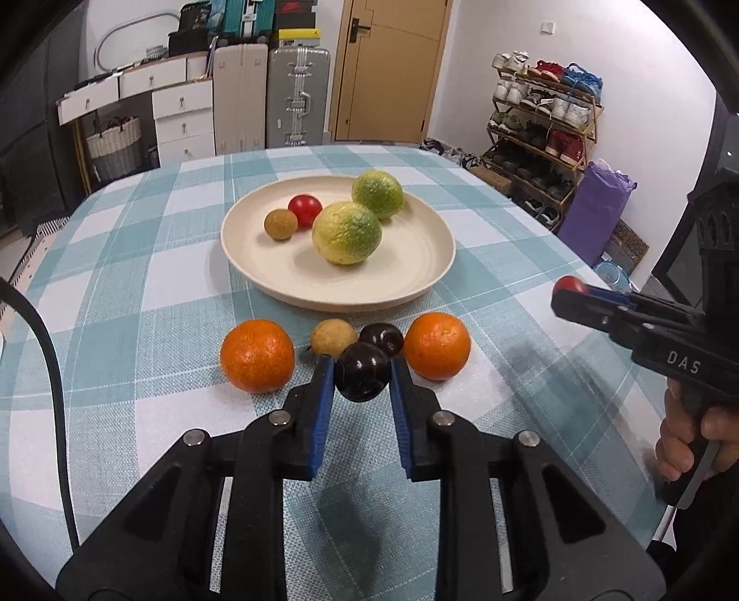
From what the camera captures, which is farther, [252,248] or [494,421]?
[252,248]

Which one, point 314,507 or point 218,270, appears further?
point 218,270

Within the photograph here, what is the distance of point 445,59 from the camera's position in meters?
1.924

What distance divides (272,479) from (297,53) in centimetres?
189.5

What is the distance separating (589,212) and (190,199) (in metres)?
1.800

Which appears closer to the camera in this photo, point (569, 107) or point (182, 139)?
point (569, 107)

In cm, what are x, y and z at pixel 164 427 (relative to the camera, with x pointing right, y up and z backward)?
(-12.4, -8.7, -13.1)

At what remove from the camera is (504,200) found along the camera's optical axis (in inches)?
18.64

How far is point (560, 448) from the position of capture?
0.485 ft

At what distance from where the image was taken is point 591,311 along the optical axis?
141 millimetres

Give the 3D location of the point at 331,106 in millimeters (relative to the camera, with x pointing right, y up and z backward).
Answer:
(-253, 1525, -1999)

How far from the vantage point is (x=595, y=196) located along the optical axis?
3.689 feet

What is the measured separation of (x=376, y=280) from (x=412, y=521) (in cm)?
19.3

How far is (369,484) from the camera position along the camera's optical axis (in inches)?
5.19

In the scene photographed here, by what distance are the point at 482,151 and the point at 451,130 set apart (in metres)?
0.452

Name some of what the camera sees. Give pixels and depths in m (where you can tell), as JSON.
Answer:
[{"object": "tan longan", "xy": [330, 338], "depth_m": 0.175}, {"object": "dark plum", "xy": [360, 377], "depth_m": 0.115}, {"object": "black cable", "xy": [54, 373]}, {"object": "cream plate", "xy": [416, 273], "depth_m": 0.263}, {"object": "small red tomato", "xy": [305, 210], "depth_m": 0.281}]

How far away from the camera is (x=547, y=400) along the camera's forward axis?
0.180m

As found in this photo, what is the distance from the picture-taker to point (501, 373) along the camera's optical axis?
197 millimetres
